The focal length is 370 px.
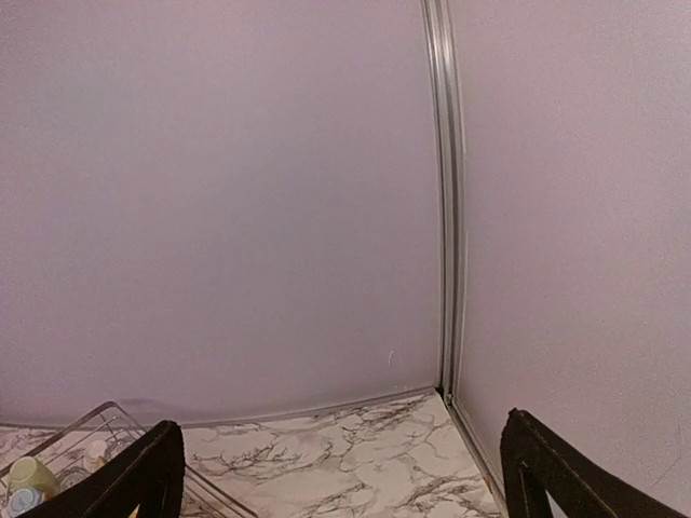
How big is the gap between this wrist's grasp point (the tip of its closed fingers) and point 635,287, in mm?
261

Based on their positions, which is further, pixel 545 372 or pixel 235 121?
pixel 235 121

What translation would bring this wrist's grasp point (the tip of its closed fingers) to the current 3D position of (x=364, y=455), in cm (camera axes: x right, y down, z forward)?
(4.4, 27.4, 45.4)

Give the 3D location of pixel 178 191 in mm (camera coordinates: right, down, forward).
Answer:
(-235, -96, 515)

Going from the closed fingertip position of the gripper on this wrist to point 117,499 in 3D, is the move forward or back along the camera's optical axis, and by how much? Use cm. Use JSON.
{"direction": "back", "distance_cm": 3.6}

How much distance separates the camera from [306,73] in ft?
1.584

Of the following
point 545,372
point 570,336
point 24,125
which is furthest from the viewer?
point 24,125

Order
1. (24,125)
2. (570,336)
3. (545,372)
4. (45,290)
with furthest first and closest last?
(45,290), (24,125), (545,372), (570,336)

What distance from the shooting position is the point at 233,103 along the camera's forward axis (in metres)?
0.484

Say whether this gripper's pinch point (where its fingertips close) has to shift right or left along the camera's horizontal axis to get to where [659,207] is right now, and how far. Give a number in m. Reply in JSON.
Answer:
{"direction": "right", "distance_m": 0.220}

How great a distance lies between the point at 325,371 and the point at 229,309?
0.208 meters

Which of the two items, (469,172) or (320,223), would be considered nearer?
(469,172)

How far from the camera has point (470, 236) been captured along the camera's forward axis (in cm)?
54.4

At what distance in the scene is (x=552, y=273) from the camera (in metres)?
0.339

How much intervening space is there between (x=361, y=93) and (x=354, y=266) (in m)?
0.266

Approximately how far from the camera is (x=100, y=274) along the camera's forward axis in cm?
53.8

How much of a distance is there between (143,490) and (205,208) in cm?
50.0

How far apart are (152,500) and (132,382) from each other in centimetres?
66.0

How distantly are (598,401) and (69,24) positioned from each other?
83.4 cm

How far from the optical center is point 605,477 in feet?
0.178

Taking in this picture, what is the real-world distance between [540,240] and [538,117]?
0.421 ft

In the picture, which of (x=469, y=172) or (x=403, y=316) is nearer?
(x=469, y=172)

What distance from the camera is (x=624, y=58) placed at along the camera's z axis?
18.4 centimetres

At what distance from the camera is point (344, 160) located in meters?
0.533

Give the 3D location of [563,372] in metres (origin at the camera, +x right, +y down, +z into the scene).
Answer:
(0.237, 0.122, 0.329)

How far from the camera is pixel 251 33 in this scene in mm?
452

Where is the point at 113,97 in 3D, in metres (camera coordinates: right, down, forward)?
(-0.331, -0.236, 0.452)
